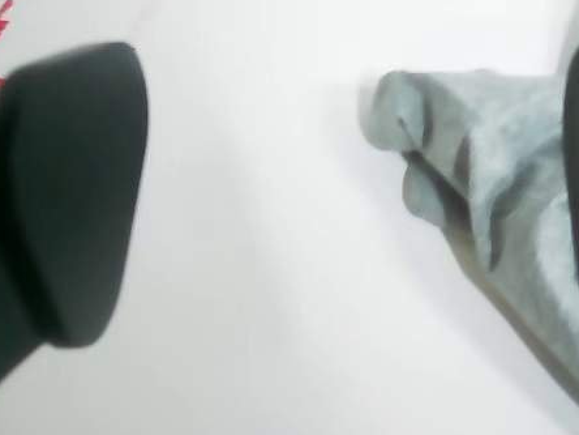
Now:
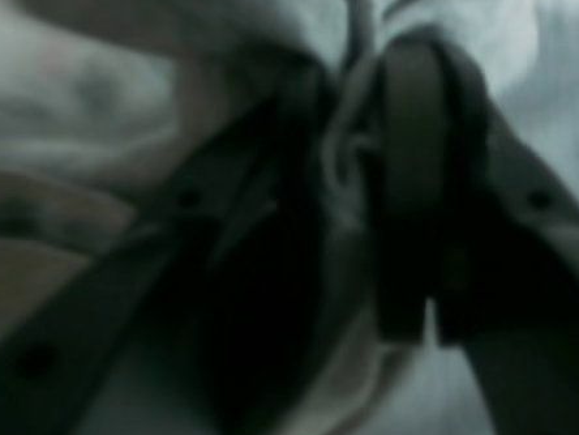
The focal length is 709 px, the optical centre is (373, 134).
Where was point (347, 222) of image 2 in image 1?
moved
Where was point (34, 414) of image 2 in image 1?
on the gripper
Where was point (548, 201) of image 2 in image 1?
on the gripper
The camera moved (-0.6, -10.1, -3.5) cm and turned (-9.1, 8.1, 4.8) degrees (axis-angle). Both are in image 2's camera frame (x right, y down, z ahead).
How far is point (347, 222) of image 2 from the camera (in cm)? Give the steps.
Same point in image 1: it moved, so can't triangulate
Estimated depth ~ 10.2 cm
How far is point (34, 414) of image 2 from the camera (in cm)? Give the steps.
Same point in image 1: it moves with the camera, so can't triangulate
Estimated depth ~ 5.7 cm
